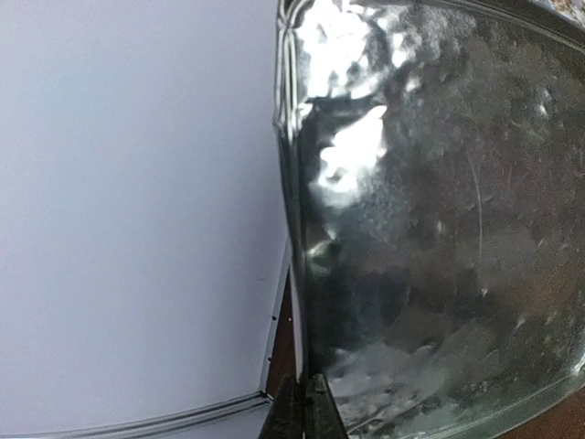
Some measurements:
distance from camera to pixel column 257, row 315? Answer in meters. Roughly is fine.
0.62 m.
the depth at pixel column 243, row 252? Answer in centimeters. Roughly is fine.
Looks like 57 cm.
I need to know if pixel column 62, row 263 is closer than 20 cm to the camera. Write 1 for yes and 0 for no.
0
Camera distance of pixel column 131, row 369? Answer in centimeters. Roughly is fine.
The camera is 45 cm from pixel column 131, row 369.
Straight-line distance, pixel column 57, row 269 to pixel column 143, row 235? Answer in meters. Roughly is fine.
Somewhere around 0.15 m.
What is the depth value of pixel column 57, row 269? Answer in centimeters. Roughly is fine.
That's 35 cm.
